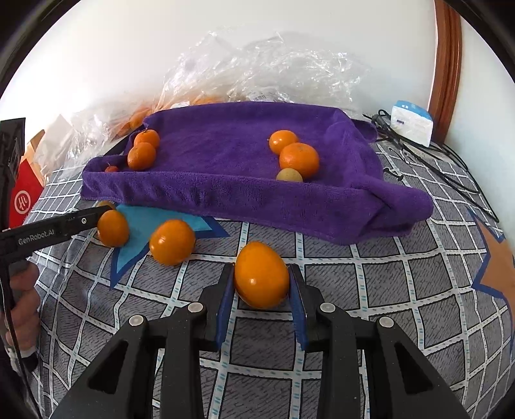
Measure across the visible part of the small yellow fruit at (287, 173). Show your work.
True span ≈ 2.0 cm
Opposite edges: (278, 173), (301, 175)
Span in the image = √((301 - 278)² + (175 - 173)²) = 23 px
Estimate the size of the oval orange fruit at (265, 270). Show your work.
True span ≈ 3.1 cm
Opposite edges: (239, 295), (280, 257)
Span in the image = √((280 - 239)² + (295 - 257)²) = 56 px
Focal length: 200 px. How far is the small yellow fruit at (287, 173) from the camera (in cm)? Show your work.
Distance = focal length × true span / span in the image = 200 × 2.0 / 23 = 17.4 cm
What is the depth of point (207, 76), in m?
0.336
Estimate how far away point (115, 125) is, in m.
0.279
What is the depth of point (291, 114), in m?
0.273
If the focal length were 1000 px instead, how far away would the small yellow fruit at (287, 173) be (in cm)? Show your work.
Distance = focal length × true span / span in the image = 1000 × 2.0 / 23 = 87.0 cm
